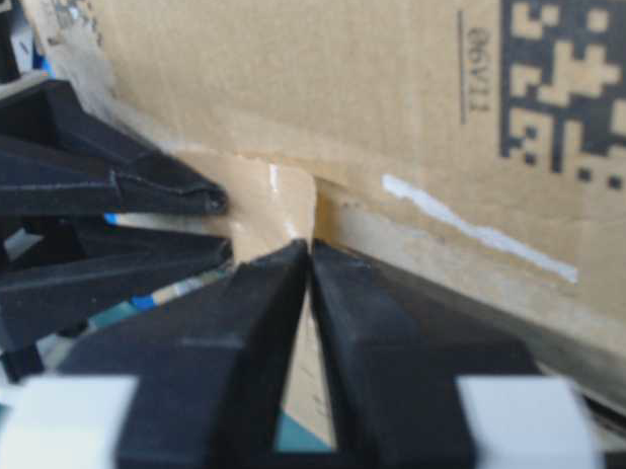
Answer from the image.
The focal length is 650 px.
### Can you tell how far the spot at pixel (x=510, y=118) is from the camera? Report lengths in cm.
7.9 centimetres

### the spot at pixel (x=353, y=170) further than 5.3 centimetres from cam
yes

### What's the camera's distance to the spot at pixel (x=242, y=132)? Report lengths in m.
0.129 metres

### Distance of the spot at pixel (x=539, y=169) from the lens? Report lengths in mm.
80 millimetres

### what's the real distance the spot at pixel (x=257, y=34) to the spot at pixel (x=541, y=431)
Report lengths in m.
0.077 metres

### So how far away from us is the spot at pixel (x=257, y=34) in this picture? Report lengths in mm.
108 millimetres

